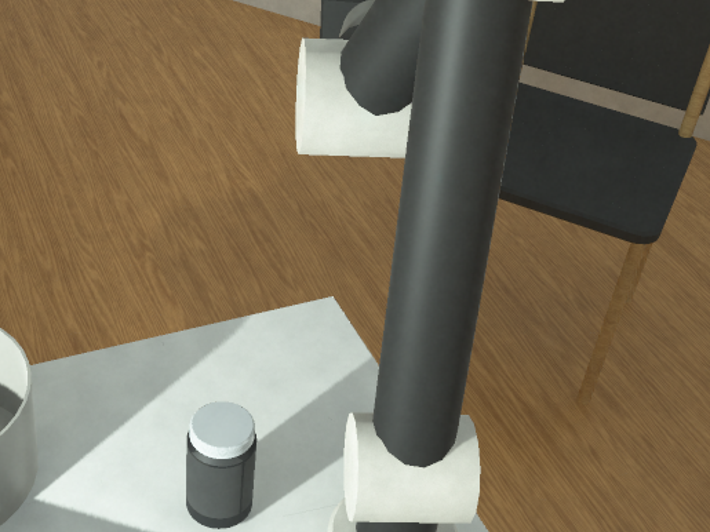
Q1. Given 2 m, is the jar seen at <221, 465> nearer the camera than that? Write 1 for yes and 0 for no.
A1. 1

Q2. Estimate how far from the lens the spot at pixel <44, 246> is. Report lengths in m.
A2. 2.519

Q3. Which is at a greater distance from the camera, the spot at pixel <218, 374> or the spot at pixel <239, 451>?
A3. spot at pixel <218, 374>

Q4. How far is the spot at pixel <218, 374> from the jar seen at <221, 465> (m)?
A4. 0.227

Q5. Could you estimate how far the spot at pixel <317, 383> is from the camera (m)?
A5. 1.154

